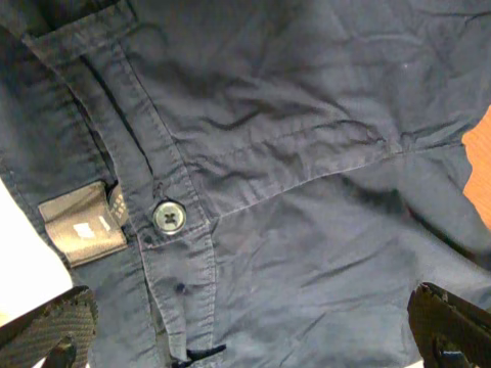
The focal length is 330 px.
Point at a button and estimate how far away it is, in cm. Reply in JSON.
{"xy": [168, 213], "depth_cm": 18.8}
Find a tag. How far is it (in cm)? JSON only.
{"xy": [82, 226], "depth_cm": 17.0}
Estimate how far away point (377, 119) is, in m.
0.25
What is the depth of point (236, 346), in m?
0.25
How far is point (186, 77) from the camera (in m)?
0.17
